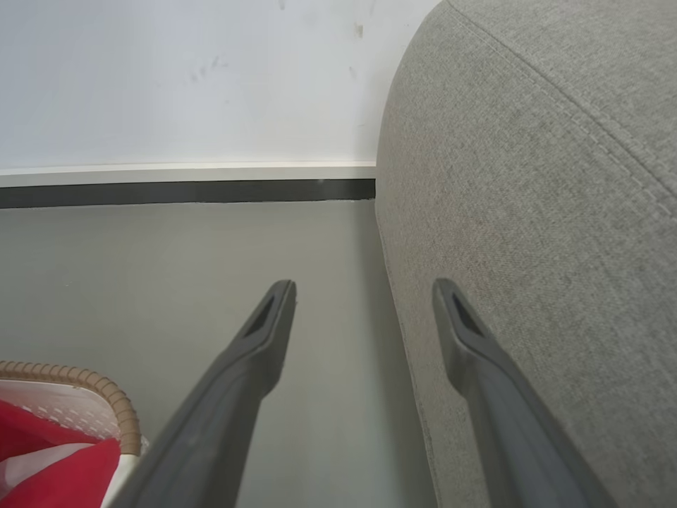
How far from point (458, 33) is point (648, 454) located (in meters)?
0.25

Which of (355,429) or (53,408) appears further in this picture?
(355,429)

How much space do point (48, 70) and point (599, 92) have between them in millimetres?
585

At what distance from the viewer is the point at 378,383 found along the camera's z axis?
1.245 feet

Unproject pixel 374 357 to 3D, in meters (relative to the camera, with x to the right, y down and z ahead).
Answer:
(0.044, 0.125, 0.402)

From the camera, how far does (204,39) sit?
43.8 cm

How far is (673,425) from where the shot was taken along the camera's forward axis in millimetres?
72

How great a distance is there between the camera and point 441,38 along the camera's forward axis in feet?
0.81

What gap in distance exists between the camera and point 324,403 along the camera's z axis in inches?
14.50

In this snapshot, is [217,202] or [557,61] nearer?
[557,61]

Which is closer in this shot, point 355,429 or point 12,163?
point 355,429

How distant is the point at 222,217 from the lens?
0.57 m

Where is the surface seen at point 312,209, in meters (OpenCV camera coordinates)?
(-0.041, -0.072, 0.581)

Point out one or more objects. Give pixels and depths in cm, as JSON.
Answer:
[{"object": "wall", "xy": [135, 70], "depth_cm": 45.9}]

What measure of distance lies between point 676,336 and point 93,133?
25.18 inches

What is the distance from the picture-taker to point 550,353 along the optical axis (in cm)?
10.9

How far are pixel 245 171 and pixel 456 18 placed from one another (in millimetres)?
381

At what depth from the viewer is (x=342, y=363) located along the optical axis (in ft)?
1.31
